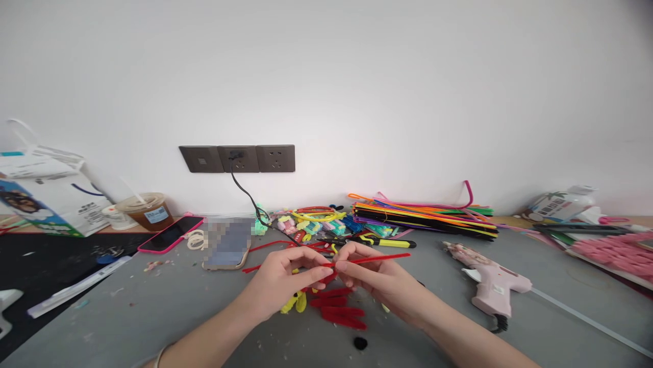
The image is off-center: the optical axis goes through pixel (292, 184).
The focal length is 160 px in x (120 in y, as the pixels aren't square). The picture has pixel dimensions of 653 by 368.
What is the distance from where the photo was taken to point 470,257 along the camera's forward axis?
0.29 m

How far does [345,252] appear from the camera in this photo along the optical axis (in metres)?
0.22

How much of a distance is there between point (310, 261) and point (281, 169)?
0.814 ft

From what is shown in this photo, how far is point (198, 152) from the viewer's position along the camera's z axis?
0.36 meters

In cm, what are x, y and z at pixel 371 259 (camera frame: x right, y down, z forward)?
(10.6, 13.3, 21.3)

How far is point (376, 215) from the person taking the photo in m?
0.34

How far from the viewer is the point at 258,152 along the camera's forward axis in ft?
1.15

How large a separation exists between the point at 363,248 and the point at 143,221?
52.2cm

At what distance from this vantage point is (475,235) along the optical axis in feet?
1.14

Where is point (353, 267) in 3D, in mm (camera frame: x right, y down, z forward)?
(76, 138, 199)

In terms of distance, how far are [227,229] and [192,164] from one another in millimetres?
225

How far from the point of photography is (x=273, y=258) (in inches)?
8.33

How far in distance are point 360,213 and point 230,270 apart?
0.982 ft

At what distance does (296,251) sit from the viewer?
0.22 metres

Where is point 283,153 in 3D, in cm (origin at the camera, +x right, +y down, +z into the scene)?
(-2.0, -9.0, 35.0)

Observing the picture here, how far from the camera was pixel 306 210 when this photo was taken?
444 millimetres

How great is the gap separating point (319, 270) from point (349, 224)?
7.95 inches
